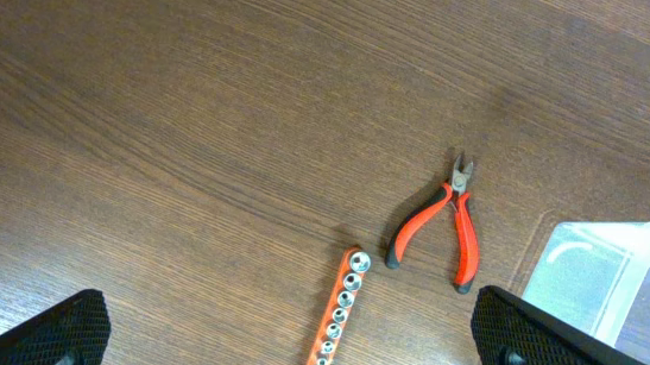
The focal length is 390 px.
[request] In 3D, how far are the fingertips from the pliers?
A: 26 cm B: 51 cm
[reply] A: 26 cm
